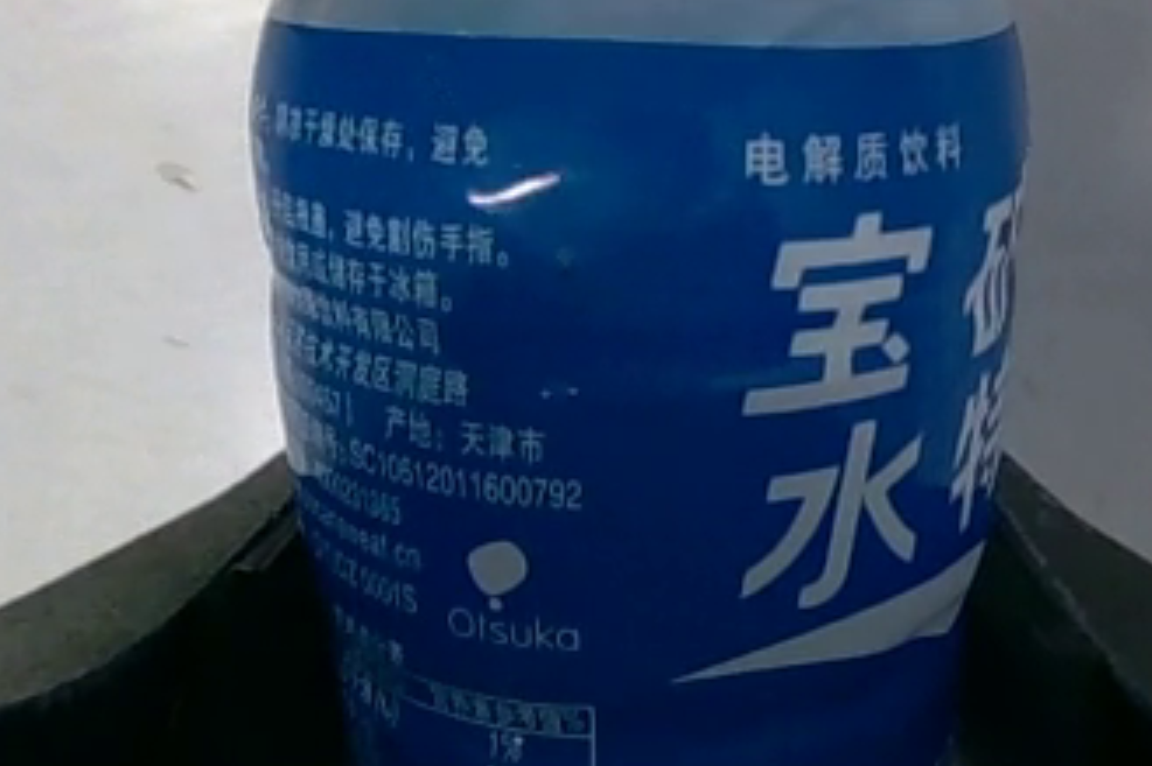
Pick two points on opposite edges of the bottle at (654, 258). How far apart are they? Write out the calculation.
True size ≈ 5.0 cm
Edges: (274, 258), (1010, 258)
Size in the image = 1010 - 274 = 736 px
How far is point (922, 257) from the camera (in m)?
0.087
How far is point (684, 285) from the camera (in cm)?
8.0
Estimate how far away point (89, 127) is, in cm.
17.9
